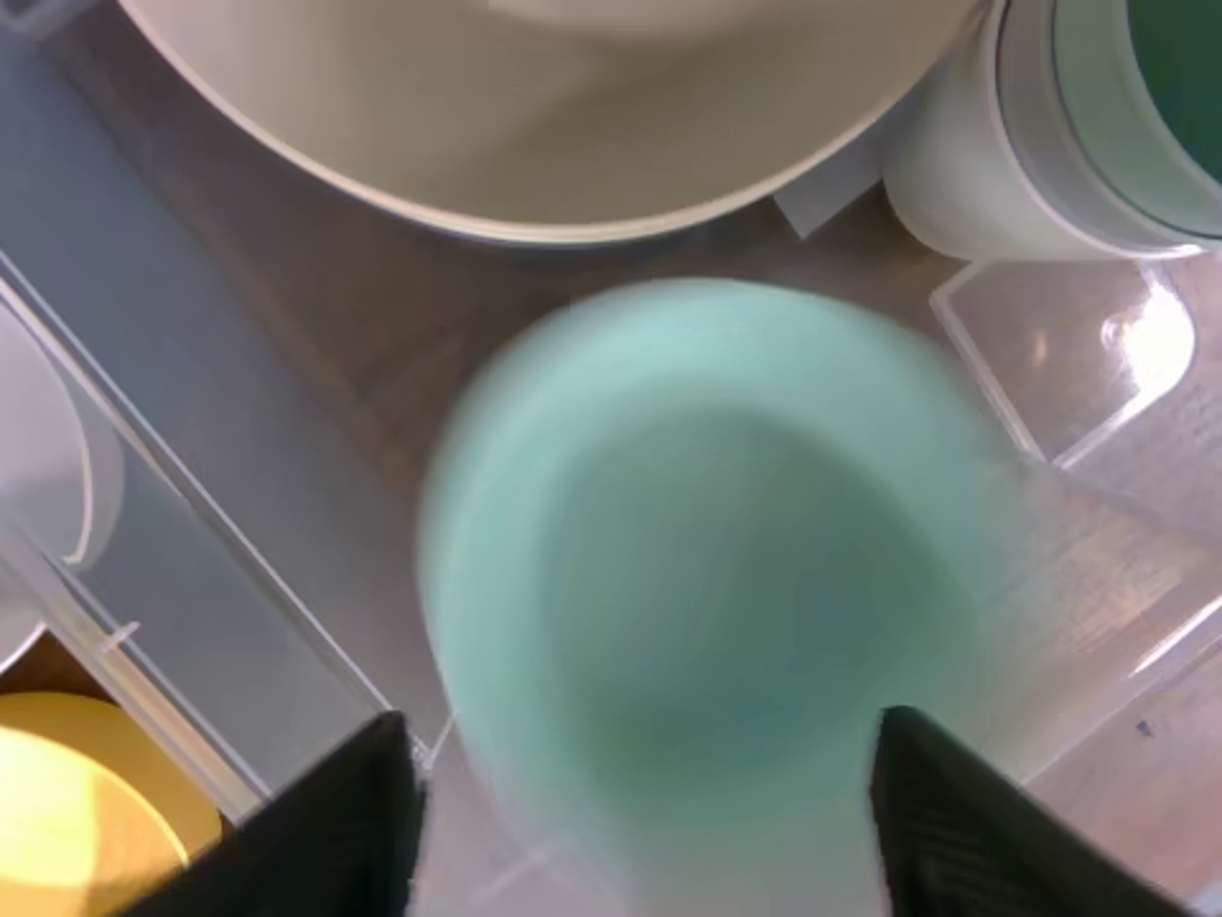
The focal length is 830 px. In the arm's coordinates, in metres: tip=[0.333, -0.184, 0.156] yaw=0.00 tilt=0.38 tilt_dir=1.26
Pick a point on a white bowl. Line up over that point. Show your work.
White bowl: at (518, 131)
Spot straight below the gripper: (586, 517)
Offset right in the image ≈ -0.019 m
Offset up in the image ≈ 0.104 m
Image right, in the arm's axes = (cos(yaw), sin(yaw)) = (cos(0.00), sin(0.00)) = (1.000, 0.000)
Image up, in the arm's axes = (-sin(yaw), cos(yaw)) = (0.000, 1.000)
Move = offset right × image right + offset up × image up = -0.019 × (1.000, 0.000) + 0.104 × (0.000, 1.000) = (-0.019, 0.104) m
Goal = tip + move = (0.333, -0.184) + (-0.019, 0.104) = (0.314, -0.080) m
Length of the move = √((-0.019)² + 0.104²) = 0.106 m
Lined up before the move (within 0.02 m)? 0.106 ≥ 0.02, so no
